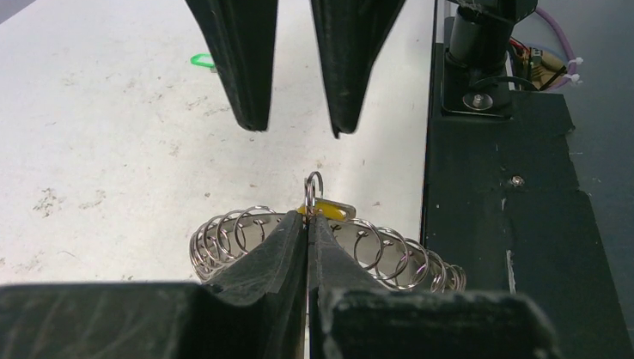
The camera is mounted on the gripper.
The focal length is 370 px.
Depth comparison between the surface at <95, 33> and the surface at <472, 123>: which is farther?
The surface at <95, 33>.
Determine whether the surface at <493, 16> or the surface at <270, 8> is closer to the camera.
The surface at <270, 8>.
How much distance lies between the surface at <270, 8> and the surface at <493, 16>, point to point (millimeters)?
296 mm.
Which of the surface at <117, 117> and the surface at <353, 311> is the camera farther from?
The surface at <117, 117>.
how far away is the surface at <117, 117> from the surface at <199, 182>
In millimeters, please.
160 mm.
